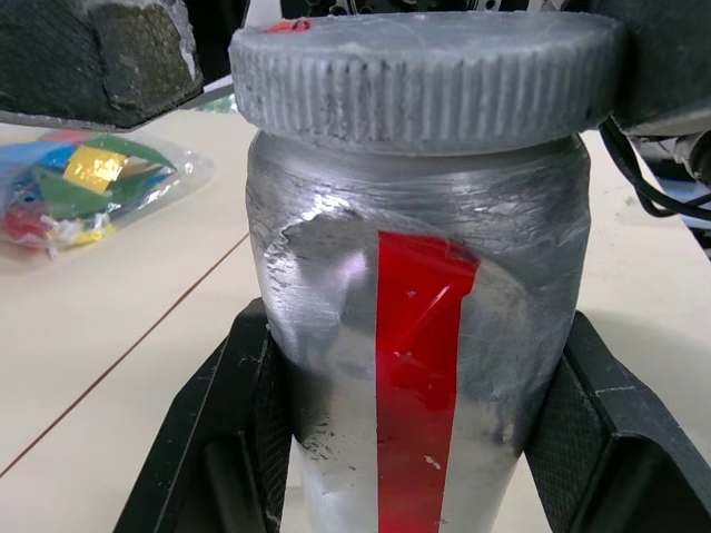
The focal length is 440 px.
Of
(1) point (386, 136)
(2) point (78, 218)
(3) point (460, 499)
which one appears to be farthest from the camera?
(2) point (78, 218)

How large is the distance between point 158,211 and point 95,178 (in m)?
0.056

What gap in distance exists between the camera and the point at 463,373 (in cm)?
6.0

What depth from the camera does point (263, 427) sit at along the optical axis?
0.215 feet

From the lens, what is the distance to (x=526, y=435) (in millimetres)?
74

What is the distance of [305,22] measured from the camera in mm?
60

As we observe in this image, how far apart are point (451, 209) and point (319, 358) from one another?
1.13 inches

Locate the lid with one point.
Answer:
(428,79)

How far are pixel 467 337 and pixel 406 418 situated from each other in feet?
0.054

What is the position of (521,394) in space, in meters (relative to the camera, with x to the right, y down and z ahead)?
(0.025, 0.019, 0.065)

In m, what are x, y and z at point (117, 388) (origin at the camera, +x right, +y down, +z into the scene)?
(-0.121, 0.062, 0.221)

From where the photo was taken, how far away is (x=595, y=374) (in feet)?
0.207

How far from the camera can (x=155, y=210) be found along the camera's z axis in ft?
1.287

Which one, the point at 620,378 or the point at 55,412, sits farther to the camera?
the point at 55,412

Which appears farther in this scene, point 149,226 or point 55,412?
point 149,226

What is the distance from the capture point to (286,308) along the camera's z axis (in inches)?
2.53

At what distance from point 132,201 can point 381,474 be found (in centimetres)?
35.9

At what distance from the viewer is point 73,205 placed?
1.112 ft
